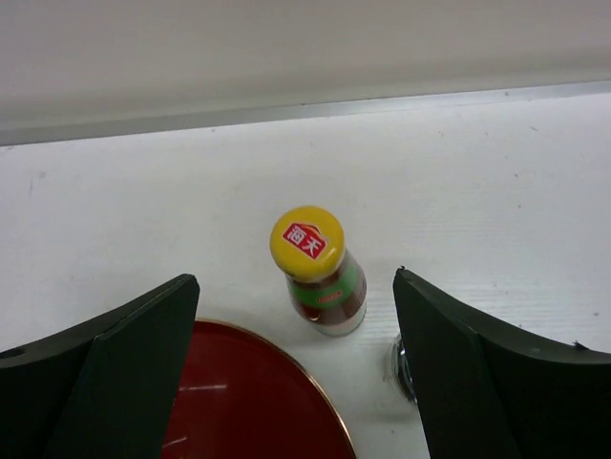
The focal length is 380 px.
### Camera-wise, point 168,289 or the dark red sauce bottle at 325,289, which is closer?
point 168,289

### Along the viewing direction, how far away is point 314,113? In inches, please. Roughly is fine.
about 17 in

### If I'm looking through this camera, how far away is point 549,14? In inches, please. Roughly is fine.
about 13 in

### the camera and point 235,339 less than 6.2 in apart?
nope

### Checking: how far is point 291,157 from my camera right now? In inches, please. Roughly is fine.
about 16 in

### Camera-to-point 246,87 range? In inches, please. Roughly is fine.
about 17 in

